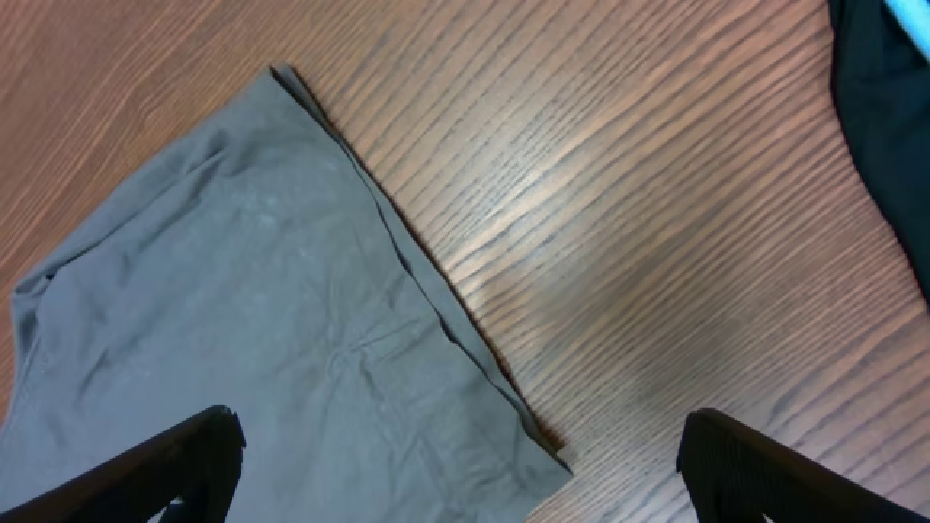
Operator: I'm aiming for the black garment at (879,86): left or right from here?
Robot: right
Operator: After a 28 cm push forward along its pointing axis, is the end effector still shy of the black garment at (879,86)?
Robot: no
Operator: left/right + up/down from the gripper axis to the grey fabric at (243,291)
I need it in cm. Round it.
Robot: left 14 cm, down 7 cm
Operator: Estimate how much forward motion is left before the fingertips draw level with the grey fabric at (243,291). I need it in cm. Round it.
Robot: ~19 cm
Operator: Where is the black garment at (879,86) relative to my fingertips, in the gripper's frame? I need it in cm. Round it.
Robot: right 19 cm, up 5 cm, forward 15 cm
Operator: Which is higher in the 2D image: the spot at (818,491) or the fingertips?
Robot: the fingertips
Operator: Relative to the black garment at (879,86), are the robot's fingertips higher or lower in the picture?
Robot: lower
